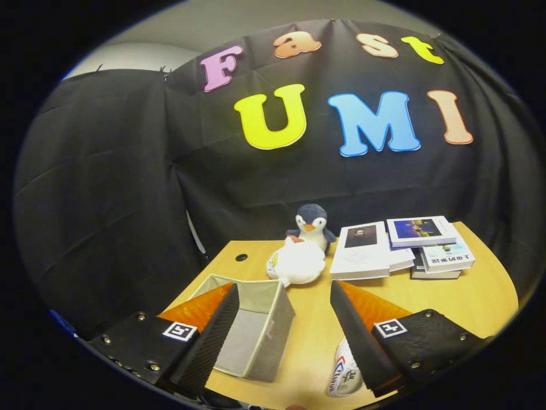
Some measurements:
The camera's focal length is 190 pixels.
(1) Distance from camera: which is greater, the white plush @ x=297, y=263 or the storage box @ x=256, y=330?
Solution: white plush
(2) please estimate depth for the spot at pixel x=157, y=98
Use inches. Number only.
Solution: 30.3
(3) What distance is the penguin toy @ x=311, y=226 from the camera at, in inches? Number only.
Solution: 22.8
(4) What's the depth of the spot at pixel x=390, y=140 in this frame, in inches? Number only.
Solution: 23.3
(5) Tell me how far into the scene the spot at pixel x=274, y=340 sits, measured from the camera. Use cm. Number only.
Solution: 26.0
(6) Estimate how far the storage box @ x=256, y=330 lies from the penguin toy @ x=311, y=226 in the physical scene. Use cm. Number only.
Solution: 39.2
